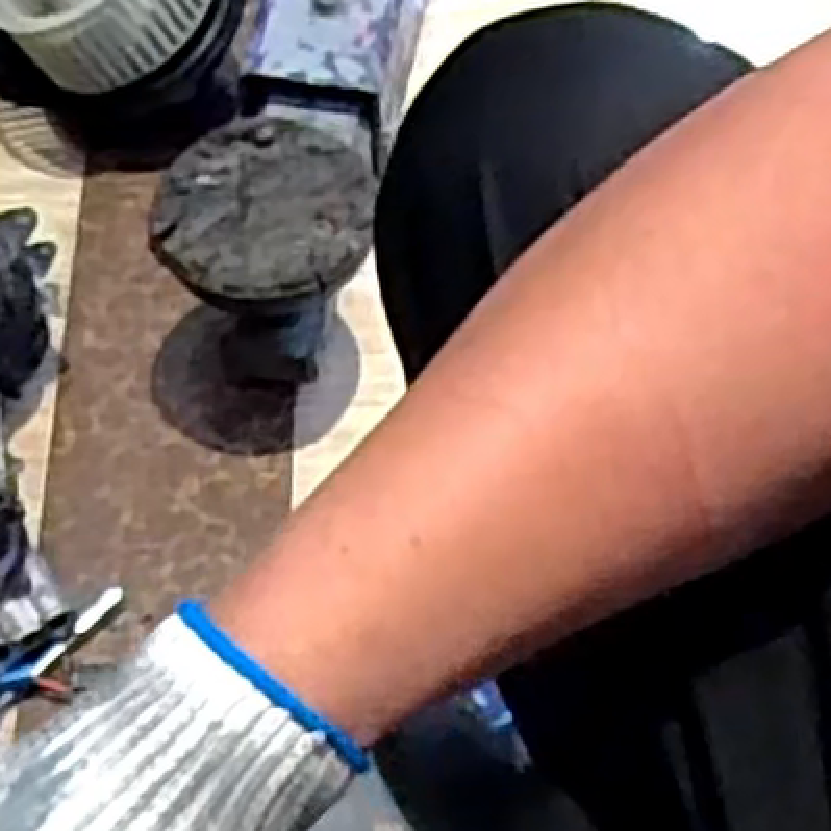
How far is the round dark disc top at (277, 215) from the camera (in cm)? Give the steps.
Endpoints: (149, 215), (373, 215)
True span: about 12.6 cm
Span in the image = 373 - 149 = 224 px
Focal length: about 1480 px
Depth = focal length * true span / span in the image = 1480 * 12.6 / 224 = 83.2 cm
